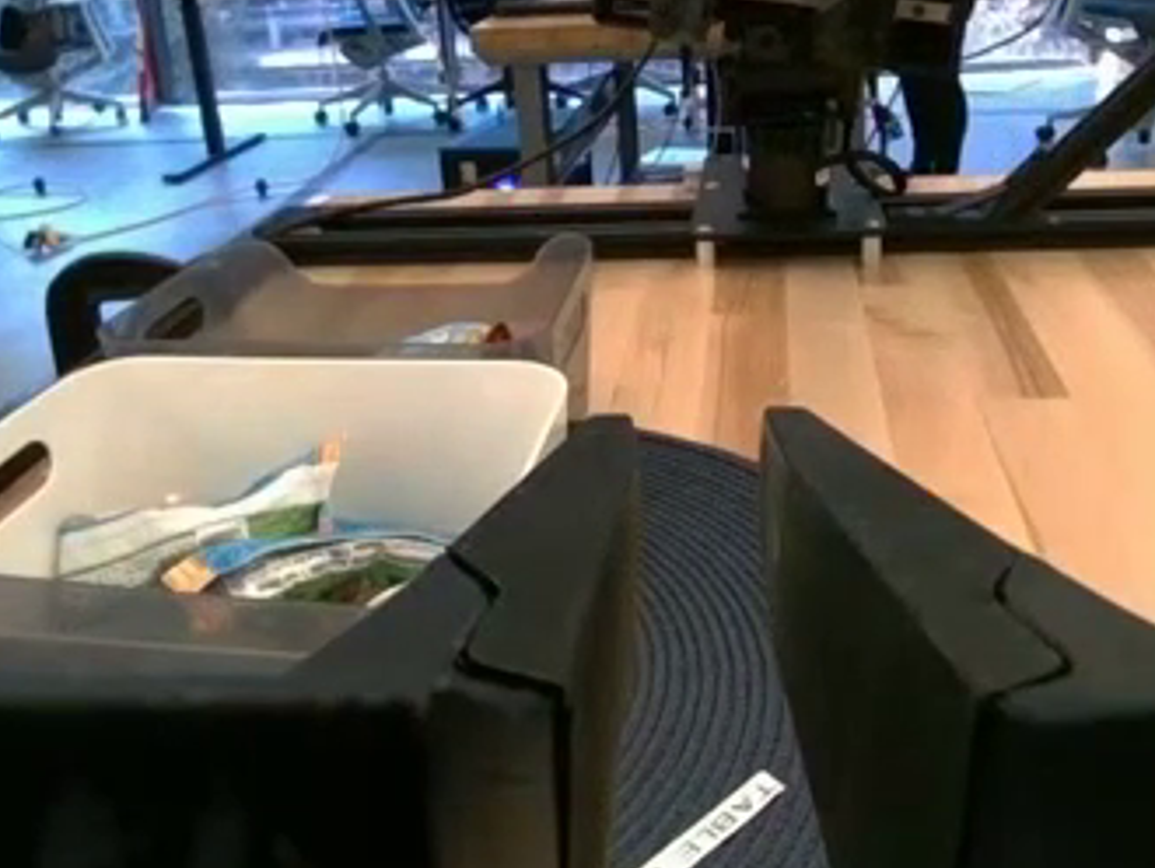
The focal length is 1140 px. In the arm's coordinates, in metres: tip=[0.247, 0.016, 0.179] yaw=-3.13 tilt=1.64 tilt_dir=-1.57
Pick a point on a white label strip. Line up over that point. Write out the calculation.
White label strip: pixel (719, 824)
Where the gripper would land: below the picture
Offset right in the picture ≈ 0.011 m
Offset up in the picture ≈ 0.155 m
Picture right, in the arm's axes = (cos(yaw), sin(yaw)) = (cos(-3.13), sin(-3.13)) = (-1.000, -0.012)
Picture up, in the arm's axes = (-sin(yaw), cos(yaw)) = (0.012, -1.000)
Move = offset right · picture right + offset up · picture up = 0.011 · (-1.000, -0.012) + 0.155 · (0.012, -1.000) = (-0.009, -0.155) m
Goal = tip + move = (0.247, 0.016) + (-0.009, -0.155) = (0.238, -0.139) m
Length of the move = √((-0.009)² + (-0.155)²) = 0.155 m
Lined up before the move (within 0.02 m)? 0.155 ≥ 0.02, so no
